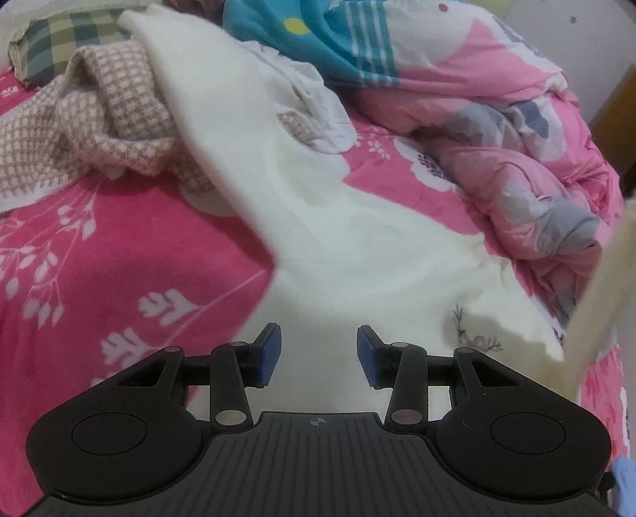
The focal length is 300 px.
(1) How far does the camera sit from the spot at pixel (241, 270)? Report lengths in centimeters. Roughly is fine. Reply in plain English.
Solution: The depth of the spot at pixel (241, 270) is 27 centimeters.
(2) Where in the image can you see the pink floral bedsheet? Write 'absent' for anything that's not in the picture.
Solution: (99, 271)
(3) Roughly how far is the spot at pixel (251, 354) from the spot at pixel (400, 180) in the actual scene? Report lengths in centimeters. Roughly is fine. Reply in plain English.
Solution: Measured point to point, the spot at pixel (251, 354) and the spot at pixel (400, 180) are 46 centimeters apart.
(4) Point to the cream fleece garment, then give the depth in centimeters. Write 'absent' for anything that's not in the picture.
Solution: (338, 247), 31 centimeters
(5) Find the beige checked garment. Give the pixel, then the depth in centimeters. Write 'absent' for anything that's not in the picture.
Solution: (88, 119), 19 centimeters
